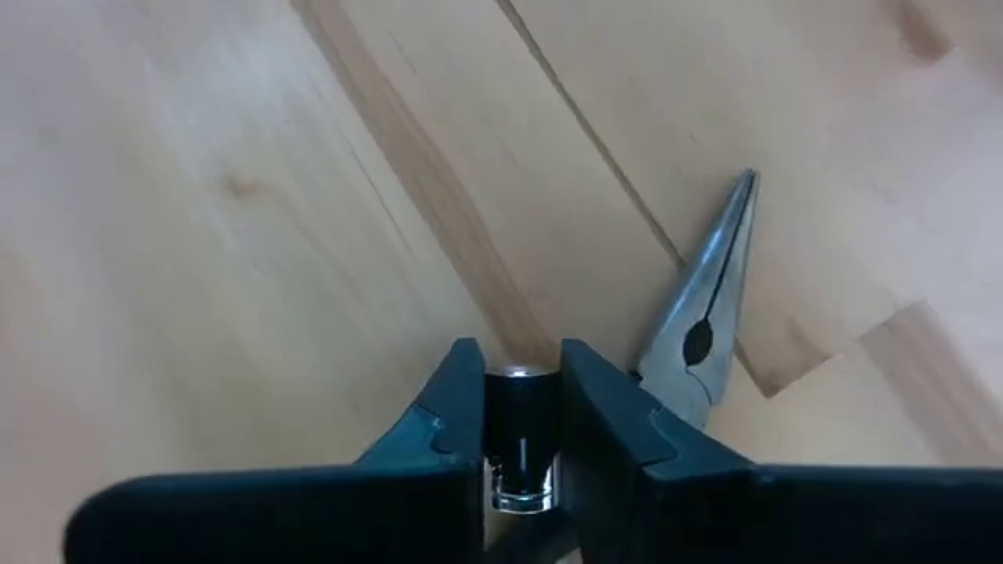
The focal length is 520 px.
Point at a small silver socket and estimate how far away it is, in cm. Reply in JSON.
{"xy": [519, 419], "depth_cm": 9.6}
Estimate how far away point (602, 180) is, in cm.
12.3
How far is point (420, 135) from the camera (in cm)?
12.4
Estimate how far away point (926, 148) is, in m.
0.123
